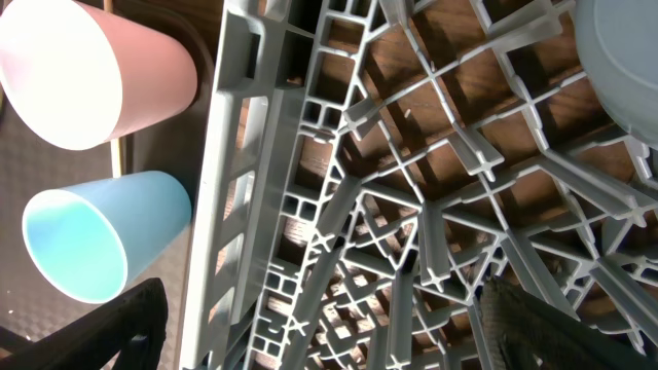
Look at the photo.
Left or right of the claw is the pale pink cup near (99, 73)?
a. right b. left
b

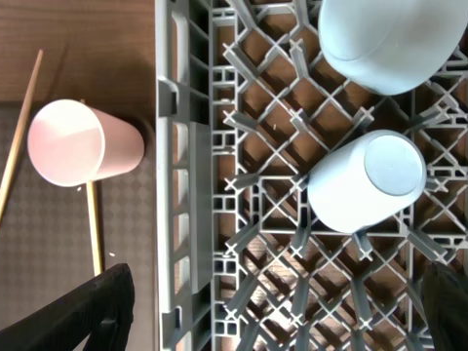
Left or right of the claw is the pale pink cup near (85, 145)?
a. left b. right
a

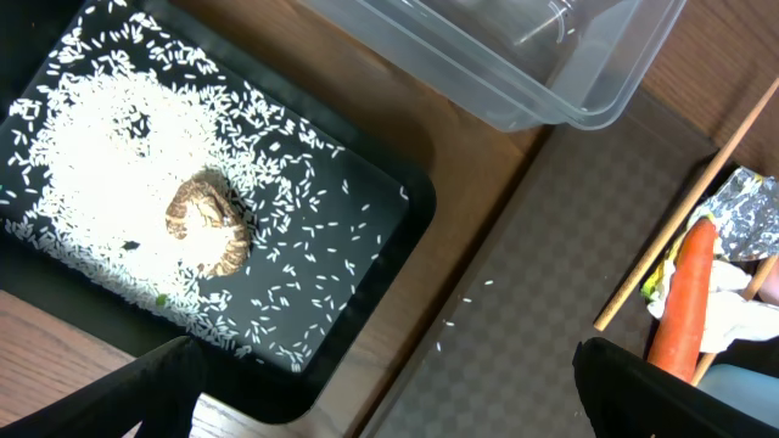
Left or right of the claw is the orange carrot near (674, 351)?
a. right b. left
a

